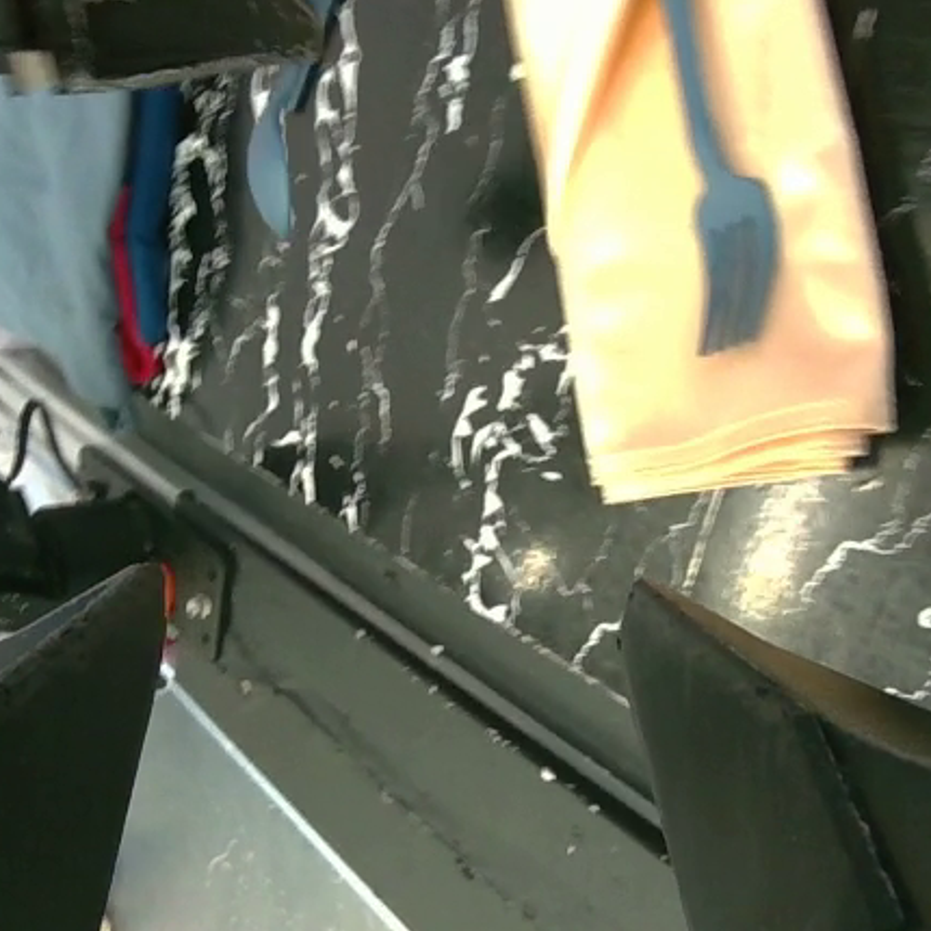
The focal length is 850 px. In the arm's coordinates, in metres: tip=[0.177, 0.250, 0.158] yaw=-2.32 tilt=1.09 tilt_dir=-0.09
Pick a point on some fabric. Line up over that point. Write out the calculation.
Fabric: at (789, 405)
Spot straight below the gripper: (773, 514)
Offset right in the image: about 0.017 m
Offset up in the image: about 0.032 m
Image right, in the arm's axes = (cos(yaw), sin(yaw)) = (cos(-2.32), sin(-2.32)) = (-0.681, -0.732)
Image up, in the arm's axes = (-sin(yaw), cos(yaw)) = (0.732, -0.681)
Move = offset right * image right + offset up * image up = 0.017 * (-0.681, -0.732) + 0.032 * (0.732, -0.681) = (0.012, -0.034) m
Target = tip + move = (0.177, 0.250) + (0.012, -0.034) = (0.189, 0.216) m
Length of the move = sqrt(0.012^2 + (-0.034)^2) = 0.036 m
Lined up before the move (within 0.02 m)? 0.036 >= 0.02, so no
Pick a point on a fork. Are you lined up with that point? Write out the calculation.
Fork: at (737, 221)
Spot straight below the gripper: (773, 514)
Offset right in the image: about -0.003 m
Offset up in the image: about 0.081 m
Image right, in the arm's axes = (cos(yaw), sin(yaw)) = (cos(-2.32), sin(-2.32)) = (-0.681, -0.732)
Image up, in the arm's axes = (-sin(yaw), cos(yaw)) = (0.732, -0.681)
Move = offset right * image right + offset up * image up = -0.003 * (-0.681, -0.732) + 0.081 * (0.732, -0.681) = (0.061, -0.053) m
Target = tip + move = (0.177, 0.250) + (0.061, -0.053) = (0.238, 0.197) m
Length of the move = sqrt(0.061^2 + (-0.053)^2) = 0.081 m
Lined up (within 0.02 m)? 0.081 >= 0.02, so no
